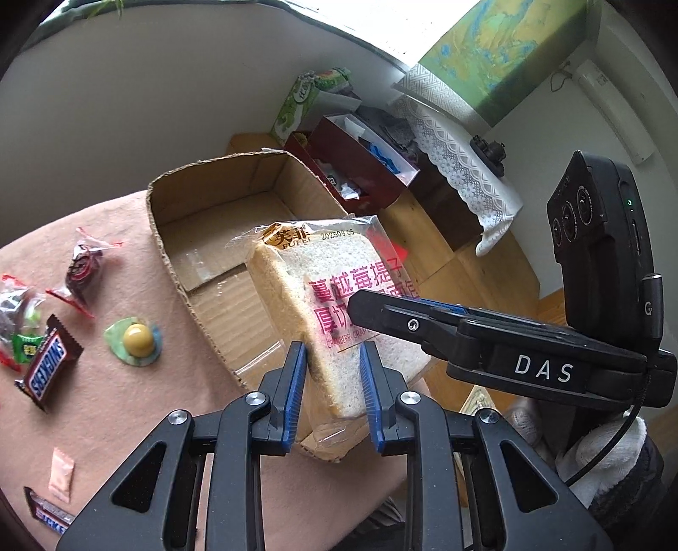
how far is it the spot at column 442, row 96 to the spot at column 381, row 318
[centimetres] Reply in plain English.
Straight line: 134.3 centimetres.
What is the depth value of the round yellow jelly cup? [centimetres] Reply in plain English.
About 15.5 centimetres from the camera.
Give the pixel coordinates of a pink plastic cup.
I don't see a pink plastic cup.
